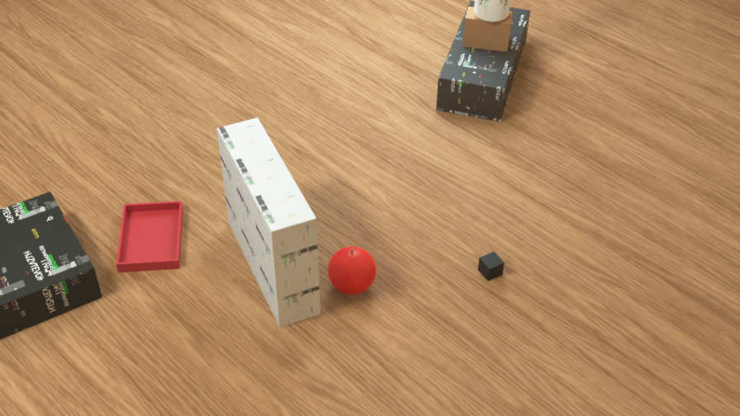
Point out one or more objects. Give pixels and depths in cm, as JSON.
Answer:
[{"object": "box", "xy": [481, 73], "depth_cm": 147.7}, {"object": "tray", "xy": [150, 237], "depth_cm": 130.3}, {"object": "cube", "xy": [490, 266], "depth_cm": 124.2}]

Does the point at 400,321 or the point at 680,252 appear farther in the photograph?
the point at 680,252

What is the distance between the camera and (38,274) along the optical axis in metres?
1.182

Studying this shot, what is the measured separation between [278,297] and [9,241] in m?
0.354

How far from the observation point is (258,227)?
1.141 meters

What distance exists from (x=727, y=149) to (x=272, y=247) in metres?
0.738

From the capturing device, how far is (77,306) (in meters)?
1.214

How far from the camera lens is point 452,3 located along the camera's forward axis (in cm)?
173.9

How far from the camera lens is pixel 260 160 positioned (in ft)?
3.837

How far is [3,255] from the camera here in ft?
3.954

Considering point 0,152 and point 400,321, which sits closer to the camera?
point 400,321

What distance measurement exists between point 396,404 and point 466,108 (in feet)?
1.787

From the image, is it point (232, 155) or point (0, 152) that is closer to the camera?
point (232, 155)

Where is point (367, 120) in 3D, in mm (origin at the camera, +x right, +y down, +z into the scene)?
(-4, -133, 1493)

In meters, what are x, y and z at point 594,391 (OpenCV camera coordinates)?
(0.259, 0.212, 1.130)

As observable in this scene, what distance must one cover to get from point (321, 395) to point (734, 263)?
1.878 ft

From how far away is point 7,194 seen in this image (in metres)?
1.367

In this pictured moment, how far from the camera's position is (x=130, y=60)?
1.604m
